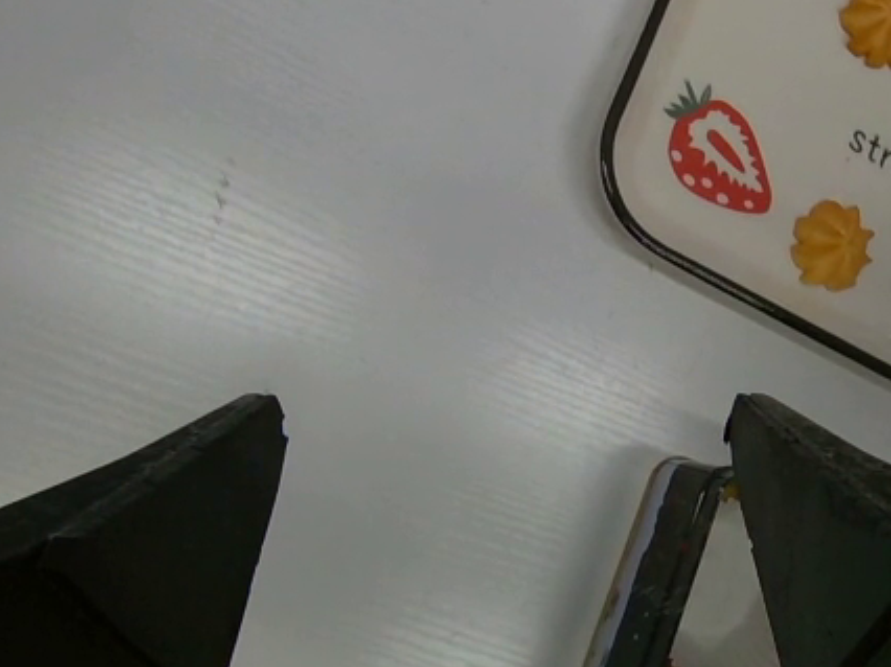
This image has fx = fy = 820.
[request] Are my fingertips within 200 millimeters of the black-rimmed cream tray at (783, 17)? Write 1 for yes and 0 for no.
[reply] 0
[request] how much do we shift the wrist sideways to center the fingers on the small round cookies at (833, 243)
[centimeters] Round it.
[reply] Approximately 15 centimeters to the right.
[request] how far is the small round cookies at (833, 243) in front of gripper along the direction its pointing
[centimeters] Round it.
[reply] About 19 centimeters, forward only.
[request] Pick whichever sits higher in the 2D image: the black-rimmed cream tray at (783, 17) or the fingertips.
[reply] The black-rimmed cream tray at (783, 17) is higher in the 2D image.
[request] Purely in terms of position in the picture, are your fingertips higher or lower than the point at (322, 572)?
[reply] The fingertips are higher in the picture.
